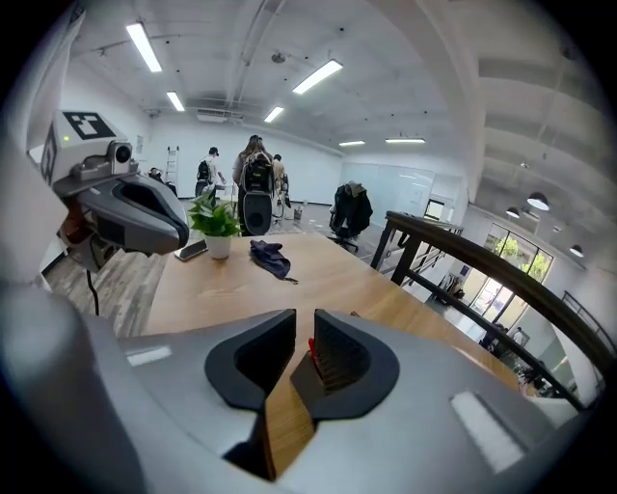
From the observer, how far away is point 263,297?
0.371 meters

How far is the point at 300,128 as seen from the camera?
14.466ft

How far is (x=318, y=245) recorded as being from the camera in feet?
2.441

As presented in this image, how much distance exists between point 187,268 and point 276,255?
322mm

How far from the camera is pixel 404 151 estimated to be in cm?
362.2

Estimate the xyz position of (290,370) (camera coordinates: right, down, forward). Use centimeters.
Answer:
(-3.2, 23.5, 21.5)

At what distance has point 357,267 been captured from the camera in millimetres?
600

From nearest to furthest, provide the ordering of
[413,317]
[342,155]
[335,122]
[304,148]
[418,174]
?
1. [413,317]
2. [418,174]
3. [335,122]
4. [304,148]
5. [342,155]

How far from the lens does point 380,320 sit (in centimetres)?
35.0

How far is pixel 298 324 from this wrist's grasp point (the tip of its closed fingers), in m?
0.250

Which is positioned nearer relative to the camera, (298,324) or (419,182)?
(298,324)

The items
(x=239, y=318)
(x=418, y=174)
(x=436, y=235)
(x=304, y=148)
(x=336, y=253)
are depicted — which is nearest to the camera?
(x=239, y=318)

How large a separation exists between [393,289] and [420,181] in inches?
180.07

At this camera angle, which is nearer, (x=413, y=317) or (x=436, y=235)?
(x=413, y=317)

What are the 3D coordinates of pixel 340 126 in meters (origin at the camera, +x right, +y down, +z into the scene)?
(1.146, -4.027, 4.227)

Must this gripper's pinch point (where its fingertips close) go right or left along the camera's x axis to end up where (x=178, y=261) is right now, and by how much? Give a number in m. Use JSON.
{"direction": "left", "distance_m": 0.443}

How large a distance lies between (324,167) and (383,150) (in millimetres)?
2262

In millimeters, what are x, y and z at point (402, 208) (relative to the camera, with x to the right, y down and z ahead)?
(2886, -1017, 3923)

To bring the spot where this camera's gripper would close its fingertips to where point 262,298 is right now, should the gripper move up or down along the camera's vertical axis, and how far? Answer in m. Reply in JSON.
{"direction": "down", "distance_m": 0.099}

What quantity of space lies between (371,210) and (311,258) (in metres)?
1.596

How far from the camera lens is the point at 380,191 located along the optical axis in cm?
439.1

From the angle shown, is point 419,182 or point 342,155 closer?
point 419,182

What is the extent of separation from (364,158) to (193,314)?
6066 millimetres

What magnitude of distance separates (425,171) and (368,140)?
226.8 centimetres

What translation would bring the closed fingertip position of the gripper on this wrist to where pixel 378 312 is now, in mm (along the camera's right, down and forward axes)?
(215, 154, 274)

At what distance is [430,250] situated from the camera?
1400mm

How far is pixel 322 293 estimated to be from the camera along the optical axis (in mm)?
426
